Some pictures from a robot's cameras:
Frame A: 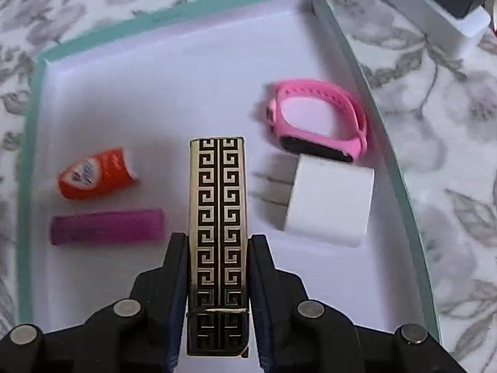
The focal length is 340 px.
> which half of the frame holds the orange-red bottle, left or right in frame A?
left
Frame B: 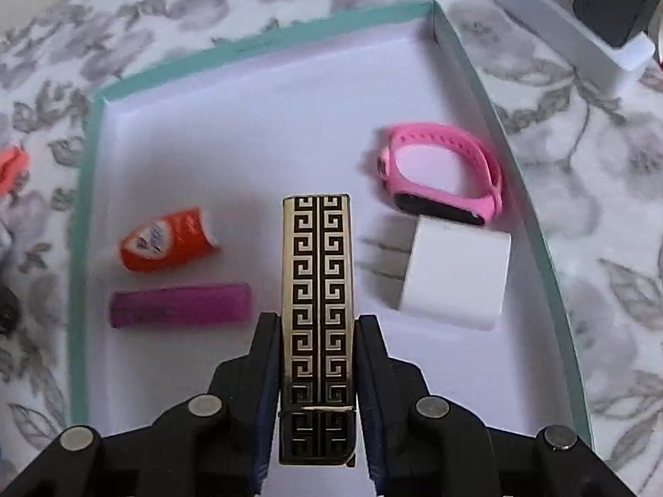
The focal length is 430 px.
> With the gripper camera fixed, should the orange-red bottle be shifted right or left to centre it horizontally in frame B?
right
